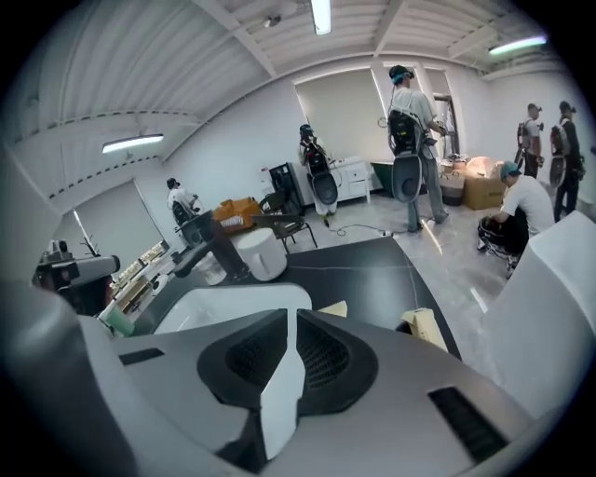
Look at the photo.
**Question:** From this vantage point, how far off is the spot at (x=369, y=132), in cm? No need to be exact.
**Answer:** 214

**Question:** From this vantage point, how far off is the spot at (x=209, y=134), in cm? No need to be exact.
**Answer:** 241

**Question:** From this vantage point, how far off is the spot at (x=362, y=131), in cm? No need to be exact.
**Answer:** 215

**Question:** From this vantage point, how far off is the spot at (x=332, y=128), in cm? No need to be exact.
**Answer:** 221

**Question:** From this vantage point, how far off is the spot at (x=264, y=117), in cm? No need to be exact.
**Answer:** 219

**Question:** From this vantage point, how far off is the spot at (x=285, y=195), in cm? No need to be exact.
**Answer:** 262

